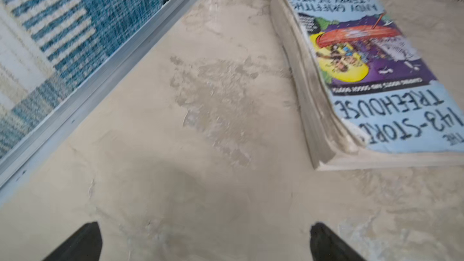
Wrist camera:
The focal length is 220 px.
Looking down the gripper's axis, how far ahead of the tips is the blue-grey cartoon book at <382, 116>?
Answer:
About 88 millimeters.
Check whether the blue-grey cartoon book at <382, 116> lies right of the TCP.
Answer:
Yes.
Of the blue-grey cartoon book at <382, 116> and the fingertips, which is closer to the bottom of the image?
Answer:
The fingertips.
